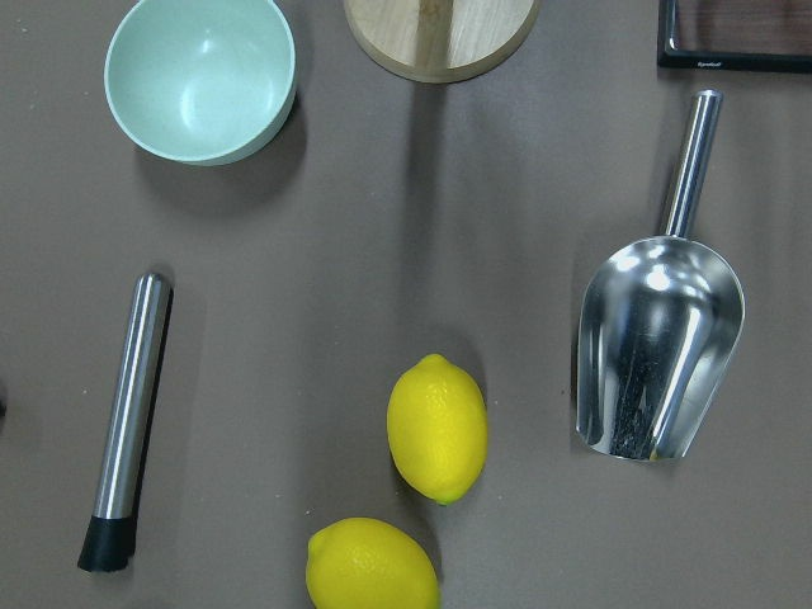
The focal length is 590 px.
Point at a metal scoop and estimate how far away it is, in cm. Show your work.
Position in the image: (664, 303)
Edges: (616, 252), (743, 309)
Apparent span = √((743 - 616)² + (309 - 252)²) = 139 px
Physical span ≈ 8.4 cm
Depth = focal length · physical span / apparent span = 590 · 8.4 / 139 = 35.7 cm
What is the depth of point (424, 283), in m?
0.42
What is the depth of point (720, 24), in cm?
41.5
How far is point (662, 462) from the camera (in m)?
0.39
